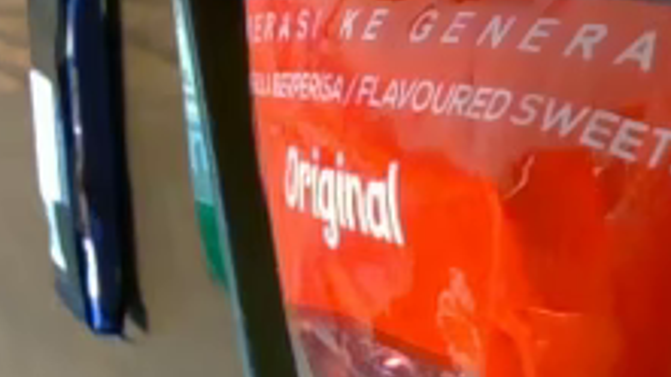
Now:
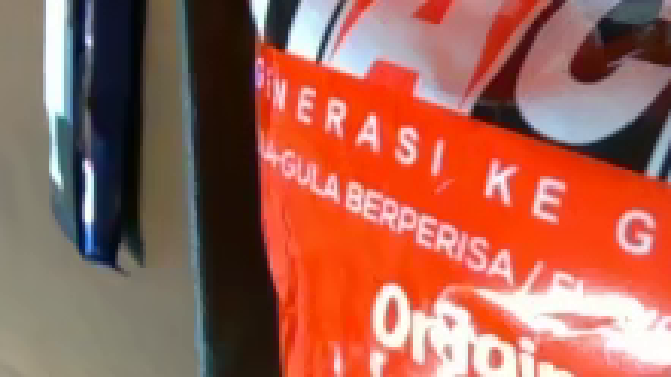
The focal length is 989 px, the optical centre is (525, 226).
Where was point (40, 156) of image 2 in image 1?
[41, 245]
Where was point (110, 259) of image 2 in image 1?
[118, 331]
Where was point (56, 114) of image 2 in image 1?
[53, 200]
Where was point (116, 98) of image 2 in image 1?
[106, 178]
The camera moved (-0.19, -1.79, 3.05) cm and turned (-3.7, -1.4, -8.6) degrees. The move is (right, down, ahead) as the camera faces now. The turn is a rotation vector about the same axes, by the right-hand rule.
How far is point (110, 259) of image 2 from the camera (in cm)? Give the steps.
Same point in image 1: (118, 331)
Lens distortion: small
Without the rotation = (118, 331) rotated by (3.7, 1.4, 8.6) degrees = (141, 207)
Shift in y = 207 - 259 = -52 px
Pixels from centre = 207 - 226 = -19 px
Depth = (focal length * move down - pixels from centre * move ahead) / shift = (989 * (-1.79) - (-19) * 3.05) / (-52) = (-1770.31 - (-57.95)) / (-52) = -1712.36 / (-52) = 32.9 cm
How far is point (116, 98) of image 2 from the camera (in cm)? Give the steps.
Same point in image 1: (106, 178)
Lens distortion: small
Without the rotation = (106, 178) rotated by (3.7, 1.4, 8.6) degrees = (148, 54)
Shift in y = 54 - 98 = -44 px
Pixels from centre = 54 - 226 = -172 px
Depth = (focal length * move down - pixels from centre * move ahead) / shift = (989 * (-1.79) - (-172) * 3.05) / (-44) = (-1770.31 - (-524.6)) / (-44) = -1245.71 / (-44) = 28.3 cm
